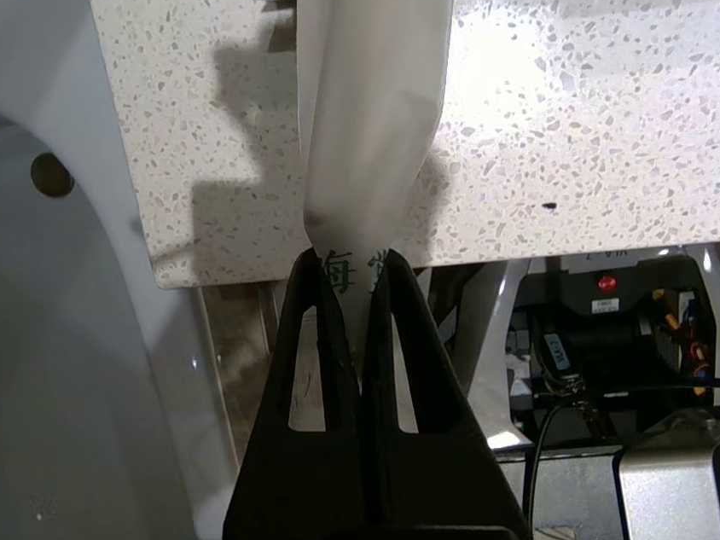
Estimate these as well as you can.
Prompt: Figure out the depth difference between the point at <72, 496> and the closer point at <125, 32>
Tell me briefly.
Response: Roughly 803 millimeters.

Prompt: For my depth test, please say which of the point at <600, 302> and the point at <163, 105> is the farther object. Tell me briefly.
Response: The point at <600, 302>, I'd say.

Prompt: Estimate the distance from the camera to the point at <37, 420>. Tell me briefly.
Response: Roughly 1017 millimeters.

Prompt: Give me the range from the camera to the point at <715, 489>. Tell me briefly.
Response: Its depth is about 344 millimeters.

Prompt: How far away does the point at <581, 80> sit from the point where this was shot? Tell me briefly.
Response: 266 millimeters, roughly.

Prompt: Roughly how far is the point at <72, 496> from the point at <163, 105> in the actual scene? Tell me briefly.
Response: Roughly 1087 millimeters in a straight line.

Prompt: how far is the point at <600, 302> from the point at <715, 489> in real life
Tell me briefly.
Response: Roughly 717 millimeters.

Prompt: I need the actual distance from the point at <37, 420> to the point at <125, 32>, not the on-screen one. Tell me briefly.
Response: About 1001 millimeters apart.

